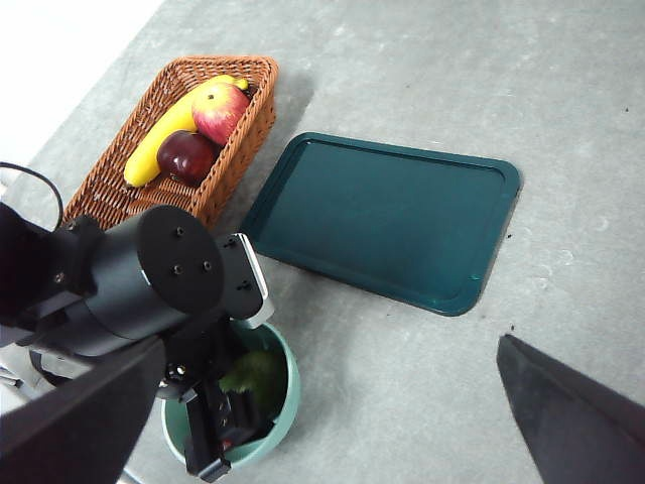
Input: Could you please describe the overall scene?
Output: A grey surface holds a brown wicker basket containing a yellow banana-shaped fruit and two reddish round fruits, next to an empty dark teal tray. In the lower left, a black robotic arm extends over a light green bowl that contains a green, rounded item. Dark, blurred gripper parts are visible at the lower edges of the view.
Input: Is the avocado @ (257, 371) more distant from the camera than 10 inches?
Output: yes
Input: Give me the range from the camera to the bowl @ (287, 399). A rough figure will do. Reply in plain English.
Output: It's 13 inches away.
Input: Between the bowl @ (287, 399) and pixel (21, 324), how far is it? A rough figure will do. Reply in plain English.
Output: Somewhere around 7 inches.
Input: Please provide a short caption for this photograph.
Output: A black robotic arm reaches into a light green bowl beside a wicker basket of fruit and an empty dark teal tray.
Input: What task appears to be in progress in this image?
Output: Handling fruit with a robotic arm.
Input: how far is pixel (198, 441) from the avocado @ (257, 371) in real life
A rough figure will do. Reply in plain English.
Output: The distance is about 3 inches.
